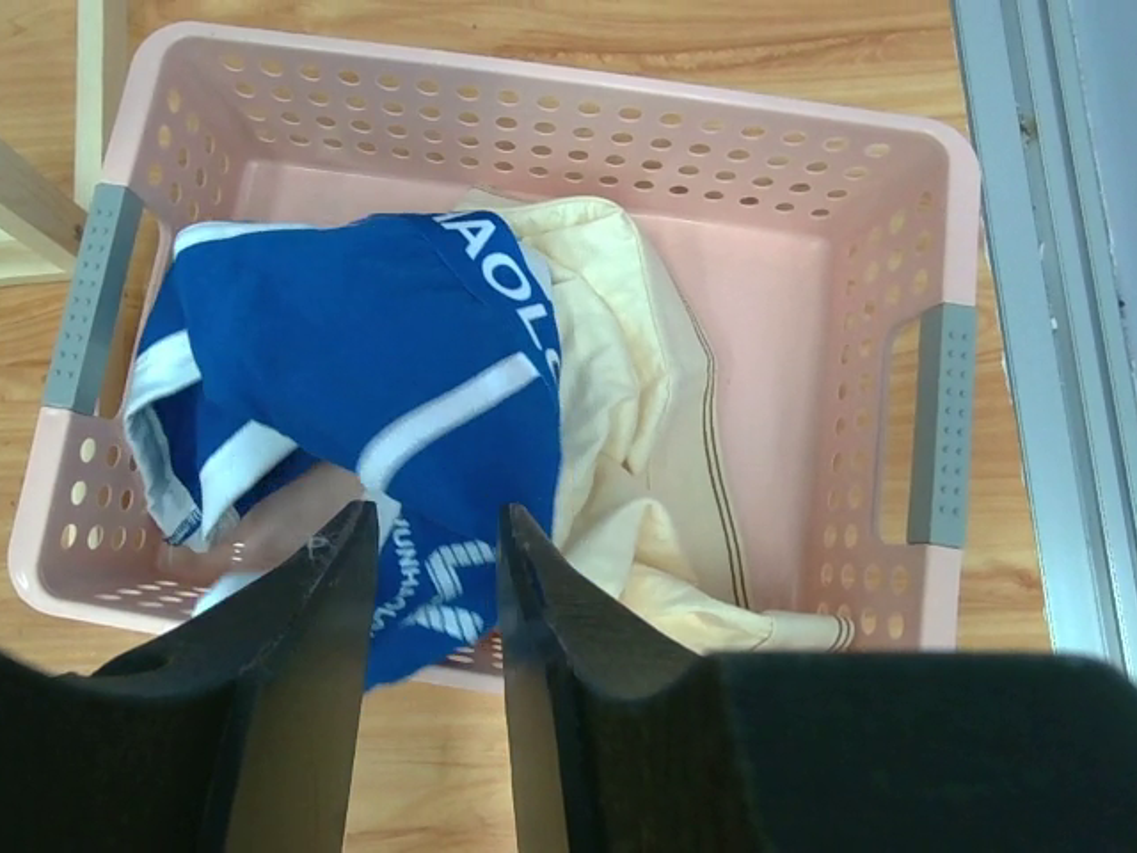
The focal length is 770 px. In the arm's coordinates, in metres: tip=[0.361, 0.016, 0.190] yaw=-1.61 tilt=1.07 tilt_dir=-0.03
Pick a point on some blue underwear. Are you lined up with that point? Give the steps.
Blue underwear: pixel (361, 338)
Going straight down, the gripper lands at: (454, 541)
Error right in the image ≈ -0.029 m
Error up in the image ≈ 0.063 m
Image right, in the arm's axes = (cos(yaw), sin(yaw)) = (cos(-1.61), sin(-1.61)) = (-0.039, -0.999)
Image up, in the arm's axes = (-sin(yaw), cos(yaw)) = (0.999, -0.039)
Move = error right × image right + error up × image up = -0.029 × (-0.039, -0.999) + 0.063 × (0.999, -0.039) = (0.064, 0.027) m
New position = tip + move = (0.361, 0.016) + (0.064, 0.027) = (0.425, 0.043) m
Distance to move = √(0.064² + 0.027²) = 0.069 m
Lined up (within 0.02 m)? 0.069 ≥ 0.02, so no
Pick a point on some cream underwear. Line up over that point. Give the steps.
Cream underwear: pixel (645, 409)
Going straight down, the gripper lands at: (454, 541)
Error right in the image ≈ 0.071 m
Error up in the image ≈ 0.053 m
Image right, in the arm's axes = (cos(yaw), sin(yaw)) = (cos(-1.61), sin(-1.61)) = (-0.039, -0.999)
Image up, in the arm's axes = (-sin(yaw), cos(yaw)) = (0.999, -0.039)
Move = error right × image right + error up × image up = 0.071 × (-0.039, -0.999) + 0.053 × (0.999, -0.039) = (0.050, -0.073) m
New position = tip + move = (0.361, 0.016) + (0.050, -0.073) = (0.411, -0.057) m
Distance to move = √(0.050² + (-0.073)²) = 0.088 m
Lined up before moving (within 0.02 m)? 0.088 ≥ 0.02, so no
